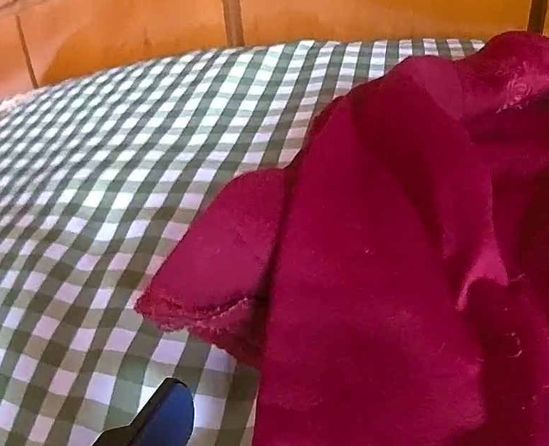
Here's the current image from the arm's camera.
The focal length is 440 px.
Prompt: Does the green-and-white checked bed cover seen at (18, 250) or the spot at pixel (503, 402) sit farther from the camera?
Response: The green-and-white checked bed cover seen at (18, 250)

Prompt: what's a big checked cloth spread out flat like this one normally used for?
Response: it's normally used to cover a surface such as a bed or a table.

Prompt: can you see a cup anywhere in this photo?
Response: no, there's no cup in view.

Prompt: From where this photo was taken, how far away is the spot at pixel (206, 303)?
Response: Approximately 17.1 centimetres

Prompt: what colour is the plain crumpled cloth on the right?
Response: it's a deep red, kind of maroon.

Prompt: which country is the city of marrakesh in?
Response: morocco

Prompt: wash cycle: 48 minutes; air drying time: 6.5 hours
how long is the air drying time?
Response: 6.5 hours

